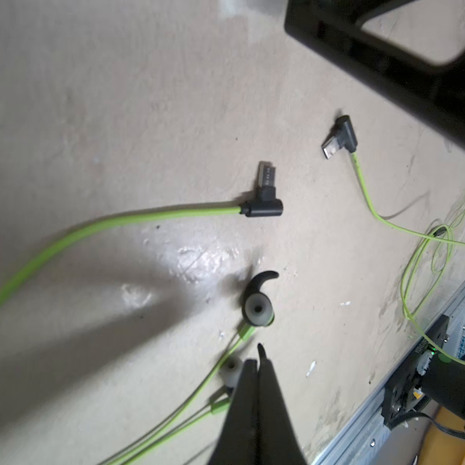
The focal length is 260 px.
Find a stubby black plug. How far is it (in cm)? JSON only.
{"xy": [266, 205], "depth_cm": 11.1}
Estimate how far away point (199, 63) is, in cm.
8.4
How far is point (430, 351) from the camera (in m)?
0.36
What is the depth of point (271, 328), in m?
0.14
